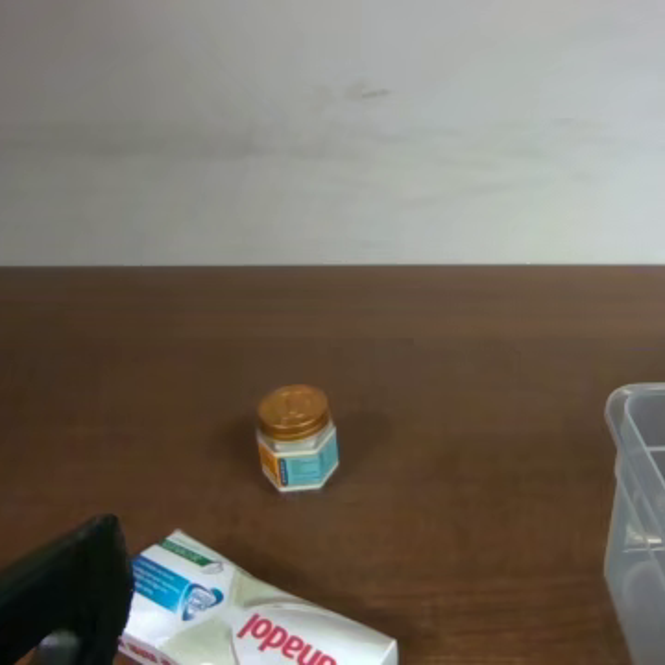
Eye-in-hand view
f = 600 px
Which way, right or left, would I slide the gripper in a photo edit to move it toward the jar? left
To keep clear of the jar, should the operator jog the gripper to the left or right, as seen in the camera image? right
Suppose someone pokes the white toothpaste box seen at 213,617 so it slides right in the picture; does it go toward the centre or away from the centre of the frame? toward the centre
